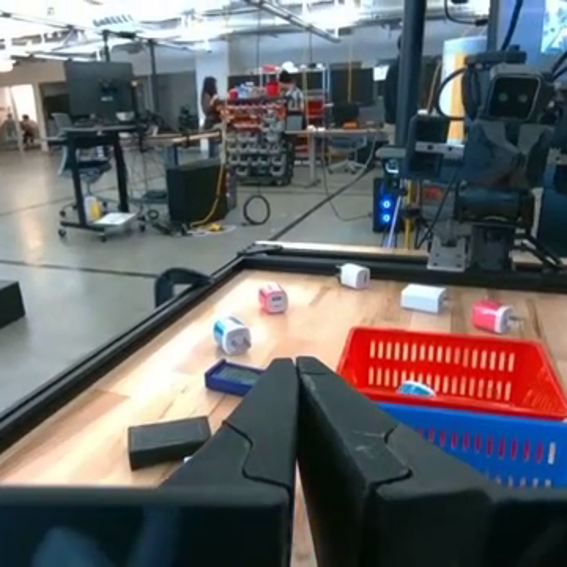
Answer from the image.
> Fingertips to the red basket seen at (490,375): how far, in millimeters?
About 380 mm.
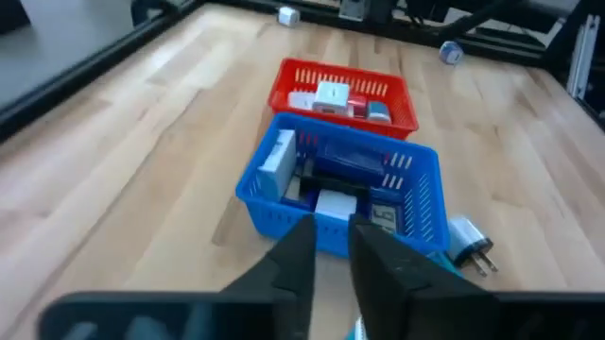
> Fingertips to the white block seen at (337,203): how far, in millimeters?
About 159 mm.
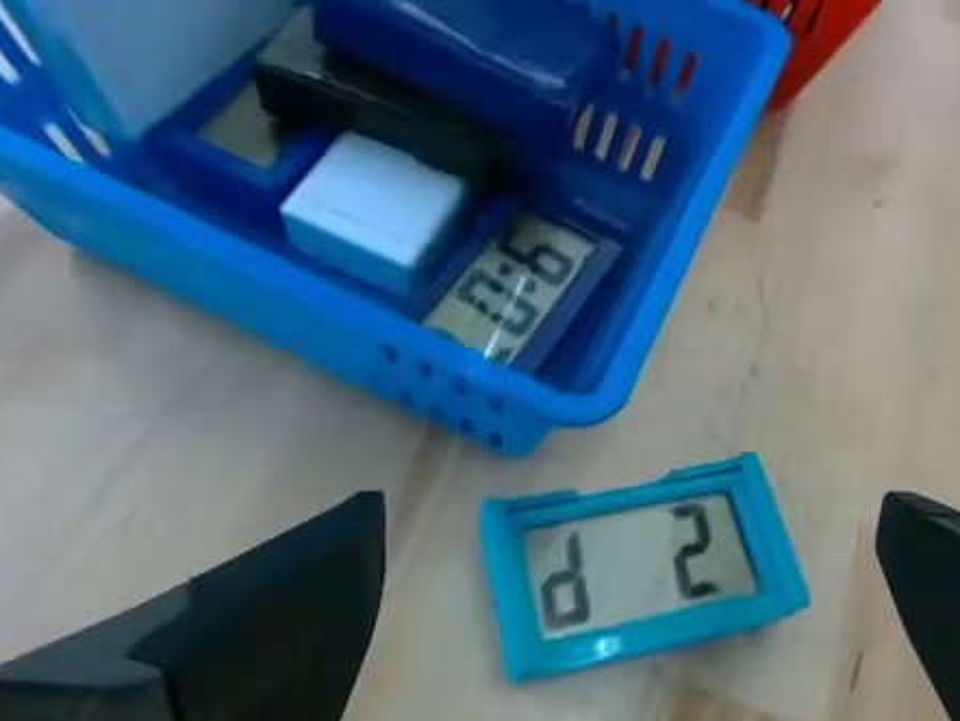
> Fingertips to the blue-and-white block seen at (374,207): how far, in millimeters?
About 102 mm.
